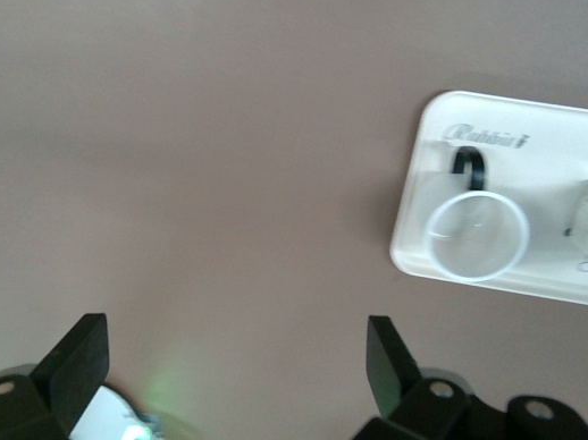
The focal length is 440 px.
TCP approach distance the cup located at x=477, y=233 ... 340mm.
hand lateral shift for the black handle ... Right: 213mm.
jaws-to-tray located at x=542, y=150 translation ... Right: 311mm, then up: 59mm, then forward: 317mm.
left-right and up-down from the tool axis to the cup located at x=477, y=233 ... Right: 255mm, then down: 38mm.
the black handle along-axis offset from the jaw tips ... 276mm.
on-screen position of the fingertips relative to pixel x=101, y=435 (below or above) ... Above.
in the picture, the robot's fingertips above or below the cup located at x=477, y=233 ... Below.
